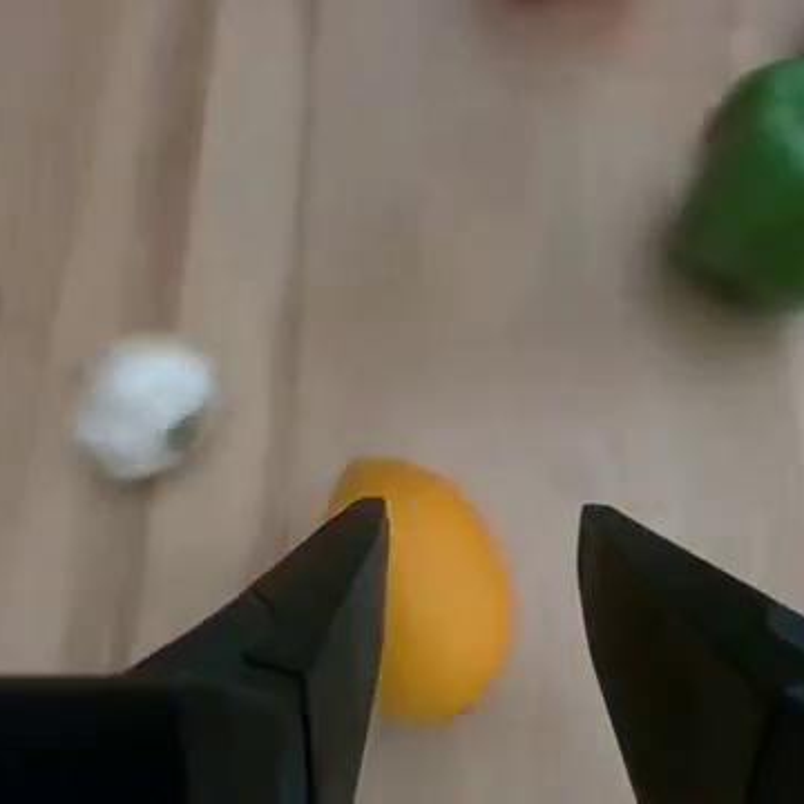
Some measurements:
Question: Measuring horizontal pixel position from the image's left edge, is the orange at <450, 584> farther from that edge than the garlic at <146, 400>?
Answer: Yes.

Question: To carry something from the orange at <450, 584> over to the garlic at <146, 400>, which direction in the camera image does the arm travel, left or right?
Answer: Left.

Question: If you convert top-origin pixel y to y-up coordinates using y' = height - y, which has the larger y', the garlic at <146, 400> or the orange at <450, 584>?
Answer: The garlic.

